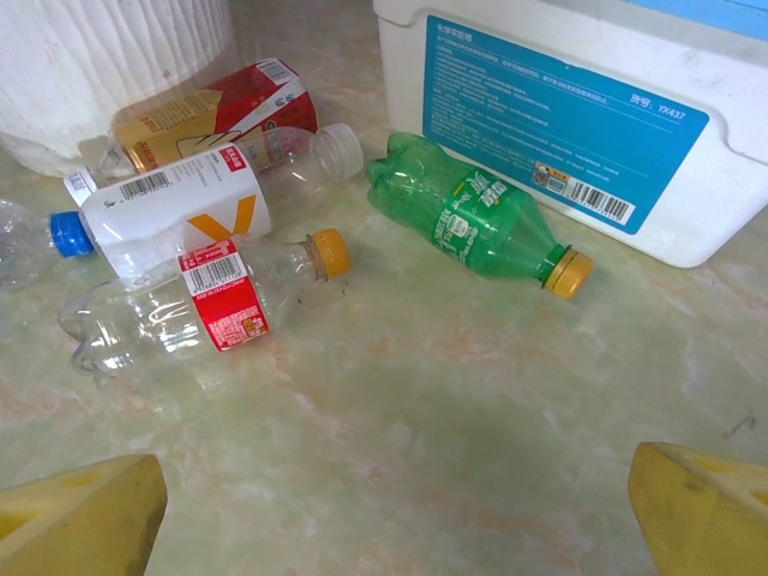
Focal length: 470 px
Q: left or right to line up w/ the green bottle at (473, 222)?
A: right
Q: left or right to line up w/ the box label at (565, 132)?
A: right
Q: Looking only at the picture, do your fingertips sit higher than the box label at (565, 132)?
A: no
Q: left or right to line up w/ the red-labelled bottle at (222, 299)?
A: left
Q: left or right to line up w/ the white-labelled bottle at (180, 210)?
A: left
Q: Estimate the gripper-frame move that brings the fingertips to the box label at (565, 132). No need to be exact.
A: right: 0.11 m, up: 0.04 m, forward: 0.25 m
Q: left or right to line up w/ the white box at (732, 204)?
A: right
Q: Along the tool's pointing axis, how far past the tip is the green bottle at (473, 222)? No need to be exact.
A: about 0.21 m
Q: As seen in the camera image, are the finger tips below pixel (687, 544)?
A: no
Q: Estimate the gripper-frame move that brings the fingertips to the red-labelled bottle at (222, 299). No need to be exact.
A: left: 0.09 m, down: 0.04 m, forward: 0.16 m
